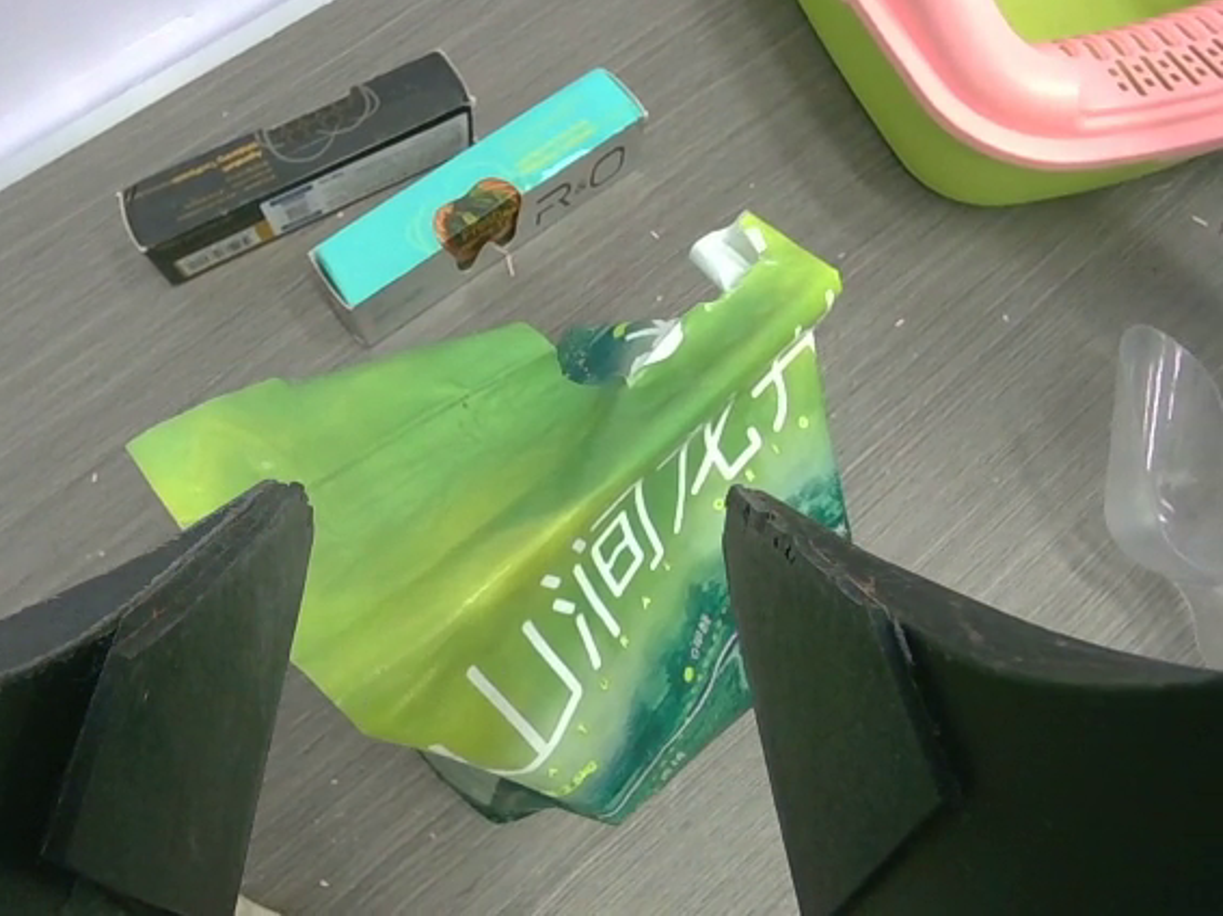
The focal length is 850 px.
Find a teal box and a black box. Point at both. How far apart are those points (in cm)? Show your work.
Teal box: at (398, 258), depth ≈ 41.4 cm
Black box: at (260, 186), depth ≈ 43.0 cm
Offset in the image plane ≈ 8.3 cm
Depth offset = 43.0 - 41.4 = 1.6 cm
Straight-line distance = √(offset in the image plane² + depth offset²) = √(8.3² + 1.6²) = 8.5 cm
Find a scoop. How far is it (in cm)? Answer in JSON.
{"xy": [1163, 495], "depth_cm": 41.3}
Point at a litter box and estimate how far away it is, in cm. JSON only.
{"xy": [1033, 61], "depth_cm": 38.1}
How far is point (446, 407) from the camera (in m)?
0.249
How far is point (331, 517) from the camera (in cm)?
22.0
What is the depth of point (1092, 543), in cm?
40.5
